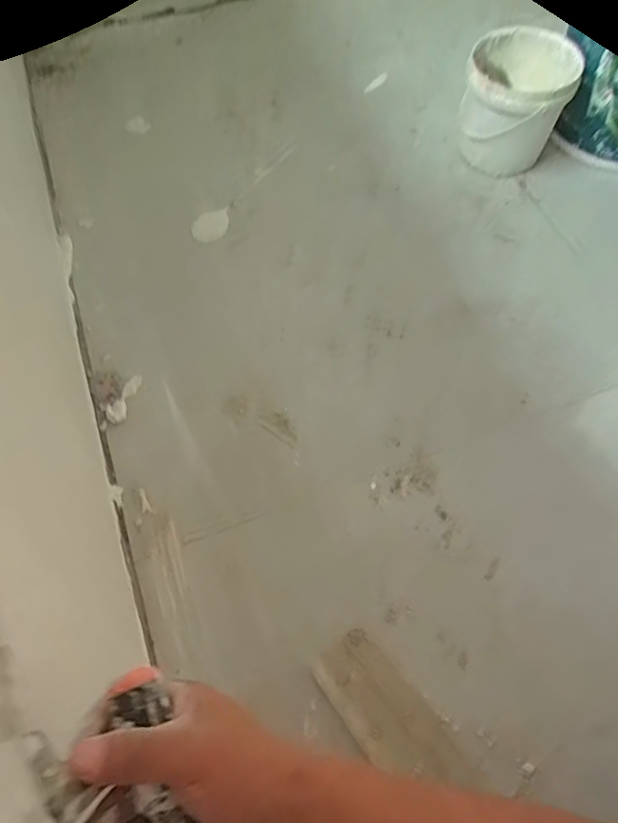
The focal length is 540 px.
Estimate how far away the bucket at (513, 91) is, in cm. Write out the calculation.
Edges: (518, 24), (517, 175)
True size: about 23.6 cm
Size in the image = sqrt((518 - 517)^2 + (175 - 24)^2) = 151 px
Depth = focal length * true size / size in the image = 540 * 23.6 / 151 = 84.4 cm
